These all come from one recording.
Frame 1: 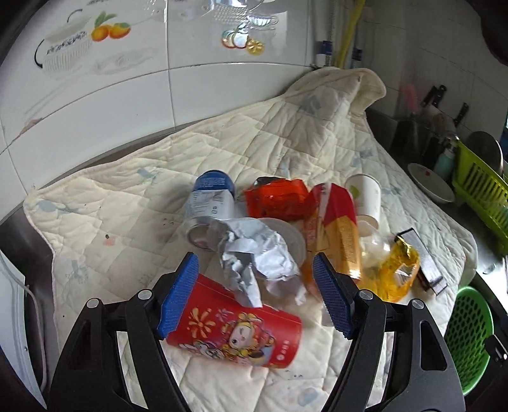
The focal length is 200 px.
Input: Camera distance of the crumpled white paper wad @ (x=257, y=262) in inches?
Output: About 6.5 in
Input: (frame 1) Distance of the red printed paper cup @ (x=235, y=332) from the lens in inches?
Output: About 4.8 in
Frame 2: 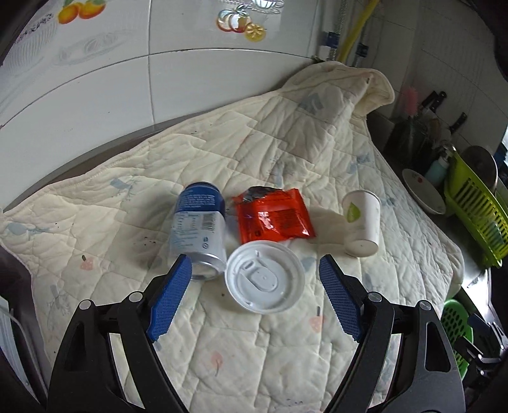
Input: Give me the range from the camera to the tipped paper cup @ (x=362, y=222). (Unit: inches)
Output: About 9.6 in
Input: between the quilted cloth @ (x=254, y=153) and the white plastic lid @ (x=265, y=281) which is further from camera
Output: The quilted cloth
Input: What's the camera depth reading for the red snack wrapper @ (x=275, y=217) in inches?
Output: About 10.8 in
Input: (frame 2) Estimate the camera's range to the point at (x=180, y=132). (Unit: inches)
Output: About 9.7 in
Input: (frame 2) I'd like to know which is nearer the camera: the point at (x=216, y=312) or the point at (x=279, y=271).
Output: The point at (x=216, y=312)
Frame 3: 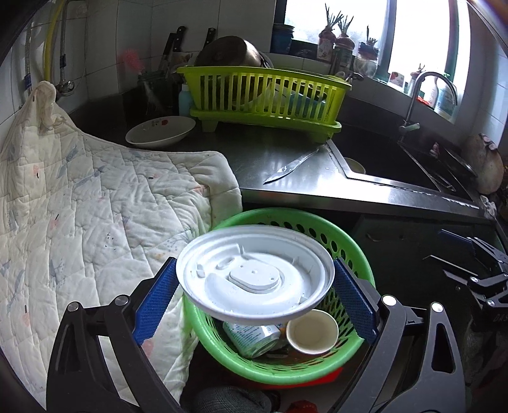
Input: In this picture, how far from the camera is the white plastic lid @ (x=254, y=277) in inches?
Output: About 4.4 in
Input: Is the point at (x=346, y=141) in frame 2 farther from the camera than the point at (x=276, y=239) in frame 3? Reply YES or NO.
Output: YES
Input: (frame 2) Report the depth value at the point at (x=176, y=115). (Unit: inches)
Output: About 10.2 in
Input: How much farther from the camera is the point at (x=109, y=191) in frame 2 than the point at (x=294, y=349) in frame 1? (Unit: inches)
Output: 3.5 in
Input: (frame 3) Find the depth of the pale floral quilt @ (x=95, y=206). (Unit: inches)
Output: About 9.5 in
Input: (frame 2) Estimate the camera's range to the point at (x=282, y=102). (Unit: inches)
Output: About 12.9 in
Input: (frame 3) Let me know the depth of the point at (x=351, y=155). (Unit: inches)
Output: About 29.5 in
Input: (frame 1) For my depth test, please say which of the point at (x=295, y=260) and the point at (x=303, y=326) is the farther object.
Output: The point at (x=295, y=260)
